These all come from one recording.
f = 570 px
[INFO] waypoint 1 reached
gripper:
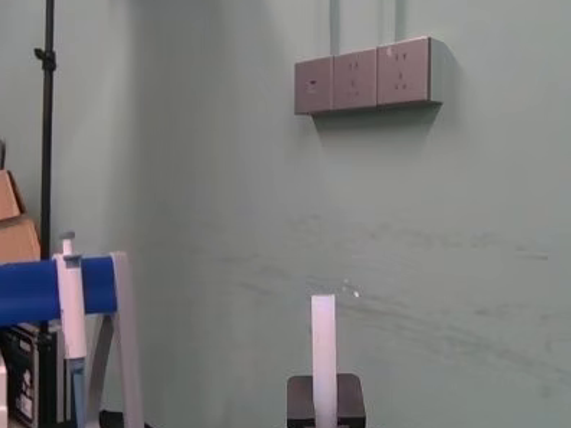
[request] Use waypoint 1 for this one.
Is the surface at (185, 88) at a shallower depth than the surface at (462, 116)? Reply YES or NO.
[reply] NO
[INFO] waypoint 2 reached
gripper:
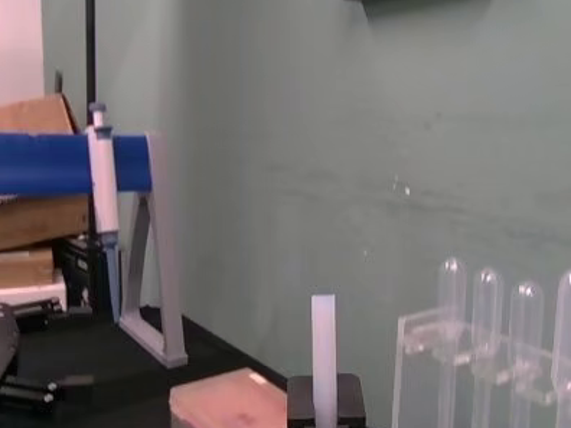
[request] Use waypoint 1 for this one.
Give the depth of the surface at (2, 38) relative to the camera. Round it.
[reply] 2.24 metres
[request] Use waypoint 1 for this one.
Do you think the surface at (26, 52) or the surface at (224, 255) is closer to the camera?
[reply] the surface at (224, 255)
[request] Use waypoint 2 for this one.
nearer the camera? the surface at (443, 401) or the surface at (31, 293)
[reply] the surface at (443, 401)
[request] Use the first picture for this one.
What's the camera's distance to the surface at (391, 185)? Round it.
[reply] 0.84 metres
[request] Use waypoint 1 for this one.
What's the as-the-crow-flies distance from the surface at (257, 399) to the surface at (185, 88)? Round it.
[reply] 0.67 metres
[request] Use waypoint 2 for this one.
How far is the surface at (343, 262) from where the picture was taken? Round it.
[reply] 0.96 metres
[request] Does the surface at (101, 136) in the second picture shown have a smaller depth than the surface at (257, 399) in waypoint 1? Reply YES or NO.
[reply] YES
